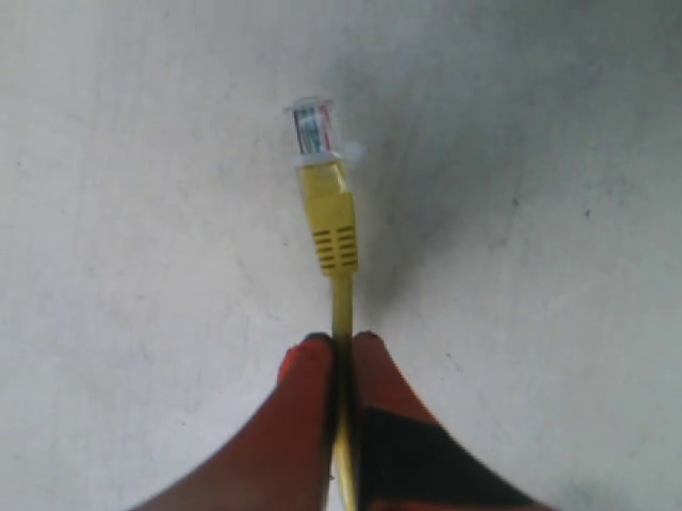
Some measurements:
From the viewpoint of this photo, the spot at pixel (x=190, y=116) is 138 mm away.
The distance between the lens and the spot at pixel (x=36, y=21) is 139 mm.
The range from the camera to the spot at pixel (x=561, y=385) is 141 mm.
In this image, the depth of the spot at pixel (x=665, y=279) is roughly 136 mm.
In this image, the depth of the spot at pixel (x=76, y=105) is roughly 141 mm.
The camera sees the spot at pixel (x=680, y=364) at a depth of 139 mm.
The camera is separated from the spot at pixel (x=508, y=18) by 131 mm.
